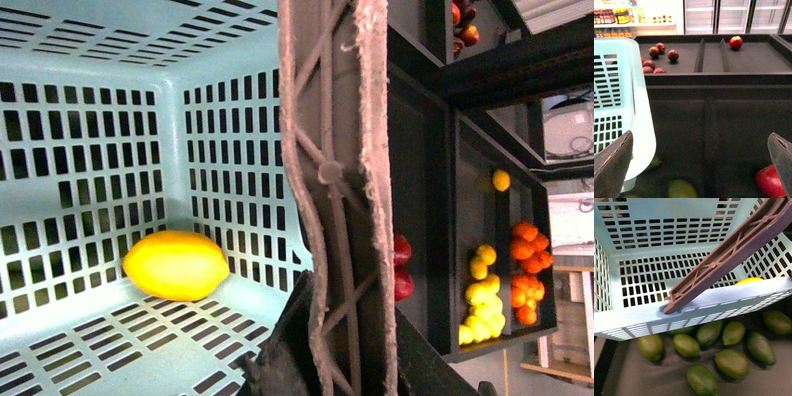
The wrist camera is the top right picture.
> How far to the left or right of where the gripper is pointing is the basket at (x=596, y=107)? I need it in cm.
Just about 24.2 cm to the left.
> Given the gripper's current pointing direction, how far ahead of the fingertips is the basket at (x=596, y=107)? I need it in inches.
11.0 in along the approach axis.
